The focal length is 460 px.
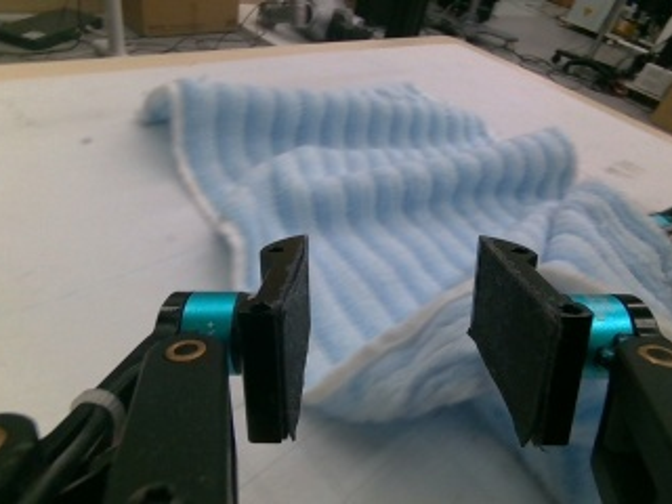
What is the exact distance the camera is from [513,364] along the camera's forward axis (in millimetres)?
84

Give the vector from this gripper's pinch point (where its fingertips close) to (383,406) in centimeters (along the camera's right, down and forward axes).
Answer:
(0.2, 4.1, 3.0)

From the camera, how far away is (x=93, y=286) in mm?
192

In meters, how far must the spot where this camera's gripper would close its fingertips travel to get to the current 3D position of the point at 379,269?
0.11

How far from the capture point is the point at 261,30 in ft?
7.97

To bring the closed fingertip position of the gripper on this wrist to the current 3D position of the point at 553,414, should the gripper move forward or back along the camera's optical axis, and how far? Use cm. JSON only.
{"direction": "back", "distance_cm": 4.1}

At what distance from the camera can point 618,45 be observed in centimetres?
333.4

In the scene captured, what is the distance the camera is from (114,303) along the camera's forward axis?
7.36 inches

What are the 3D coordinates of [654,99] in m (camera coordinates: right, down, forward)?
(2.085, -0.998, 2.902)

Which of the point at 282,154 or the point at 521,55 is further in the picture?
the point at 521,55

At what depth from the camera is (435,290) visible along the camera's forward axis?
0.728 feet

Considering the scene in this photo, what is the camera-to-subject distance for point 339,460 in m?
0.15

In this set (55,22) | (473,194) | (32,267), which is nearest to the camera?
(32,267)

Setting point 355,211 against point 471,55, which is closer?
point 355,211

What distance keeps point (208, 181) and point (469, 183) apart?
6.08 inches

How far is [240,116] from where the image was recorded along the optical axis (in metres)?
0.28

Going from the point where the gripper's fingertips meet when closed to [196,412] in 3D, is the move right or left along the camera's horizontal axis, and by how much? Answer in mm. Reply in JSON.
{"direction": "left", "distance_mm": 30}

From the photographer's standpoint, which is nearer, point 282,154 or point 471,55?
point 282,154

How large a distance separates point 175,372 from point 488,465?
14.0 centimetres

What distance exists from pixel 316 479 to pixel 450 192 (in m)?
0.18

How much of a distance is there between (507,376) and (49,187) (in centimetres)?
23.8

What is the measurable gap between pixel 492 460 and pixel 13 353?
176mm

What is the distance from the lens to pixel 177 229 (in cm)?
22.7

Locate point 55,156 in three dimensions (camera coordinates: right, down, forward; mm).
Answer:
(-155, -53, 255)

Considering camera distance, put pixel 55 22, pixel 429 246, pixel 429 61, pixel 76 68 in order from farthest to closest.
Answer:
pixel 55 22 > pixel 429 61 > pixel 76 68 > pixel 429 246

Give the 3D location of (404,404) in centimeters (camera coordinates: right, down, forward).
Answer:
(2.1, 4.7, 14.0)

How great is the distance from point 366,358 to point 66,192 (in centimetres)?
18.3
